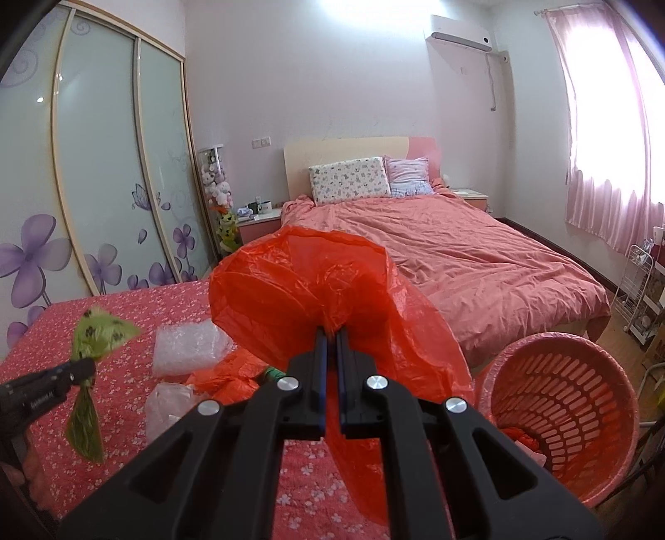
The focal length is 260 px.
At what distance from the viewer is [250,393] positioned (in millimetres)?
215

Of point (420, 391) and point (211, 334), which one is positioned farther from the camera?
point (211, 334)

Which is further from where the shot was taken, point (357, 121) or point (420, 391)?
point (357, 121)

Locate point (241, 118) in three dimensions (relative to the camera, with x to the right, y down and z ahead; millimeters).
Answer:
(-831, -1430, 1969)

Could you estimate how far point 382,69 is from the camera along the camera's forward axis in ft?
6.119

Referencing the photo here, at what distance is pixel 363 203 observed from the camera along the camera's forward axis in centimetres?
200.3

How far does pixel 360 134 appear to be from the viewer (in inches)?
85.25

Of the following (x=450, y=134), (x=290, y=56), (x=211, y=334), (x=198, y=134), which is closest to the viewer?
(x=211, y=334)

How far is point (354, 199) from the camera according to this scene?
2077 mm

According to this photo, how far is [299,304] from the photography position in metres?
0.118

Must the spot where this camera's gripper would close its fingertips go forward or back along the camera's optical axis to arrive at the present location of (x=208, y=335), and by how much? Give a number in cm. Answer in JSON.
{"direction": "forward", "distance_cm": 17.5}

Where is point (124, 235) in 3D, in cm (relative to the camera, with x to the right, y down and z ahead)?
(-121.1, -21.4, 113.2)

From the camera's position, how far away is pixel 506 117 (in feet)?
6.832

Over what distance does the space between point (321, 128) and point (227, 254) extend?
1512 mm

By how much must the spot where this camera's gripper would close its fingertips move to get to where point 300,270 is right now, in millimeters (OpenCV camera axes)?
(-17, -37, 2)

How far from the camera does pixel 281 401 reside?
0.069 metres

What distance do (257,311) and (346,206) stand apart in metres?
1.934

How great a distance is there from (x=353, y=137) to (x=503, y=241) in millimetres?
1669

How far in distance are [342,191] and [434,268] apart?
4.330 ft

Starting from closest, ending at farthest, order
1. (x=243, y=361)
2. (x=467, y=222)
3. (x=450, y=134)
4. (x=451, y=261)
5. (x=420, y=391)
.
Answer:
(x=420, y=391)
(x=243, y=361)
(x=451, y=261)
(x=467, y=222)
(x=450, y=134)

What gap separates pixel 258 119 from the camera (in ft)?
6.549

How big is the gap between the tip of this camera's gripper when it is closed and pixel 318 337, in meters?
0.024

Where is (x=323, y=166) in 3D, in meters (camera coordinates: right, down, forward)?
(-0.067, -0.913, 2.080)

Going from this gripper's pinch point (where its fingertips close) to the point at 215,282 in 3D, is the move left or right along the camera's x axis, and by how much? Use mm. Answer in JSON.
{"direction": "left", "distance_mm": 63}

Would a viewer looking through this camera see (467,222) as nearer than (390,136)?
Yes

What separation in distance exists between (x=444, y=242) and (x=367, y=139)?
1.421 m

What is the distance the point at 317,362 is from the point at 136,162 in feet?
6.129
